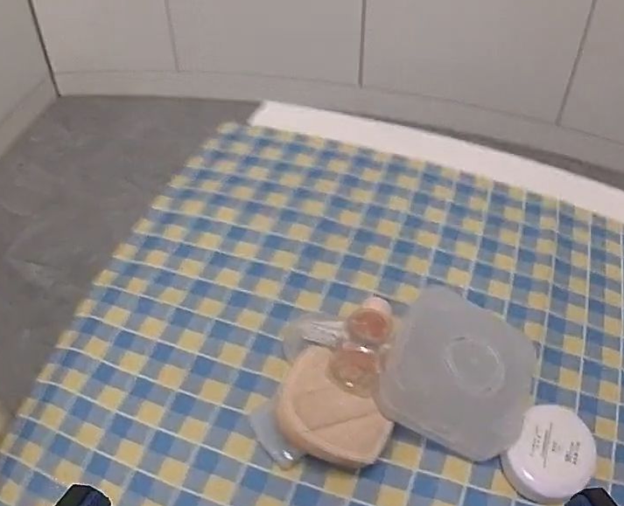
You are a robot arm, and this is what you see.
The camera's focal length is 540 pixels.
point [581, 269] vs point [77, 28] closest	point [581, 269]
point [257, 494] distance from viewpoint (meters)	0.264
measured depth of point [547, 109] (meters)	1.130
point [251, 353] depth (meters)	0.323
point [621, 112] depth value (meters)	1.063
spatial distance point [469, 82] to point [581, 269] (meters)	0.889
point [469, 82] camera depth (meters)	1.146
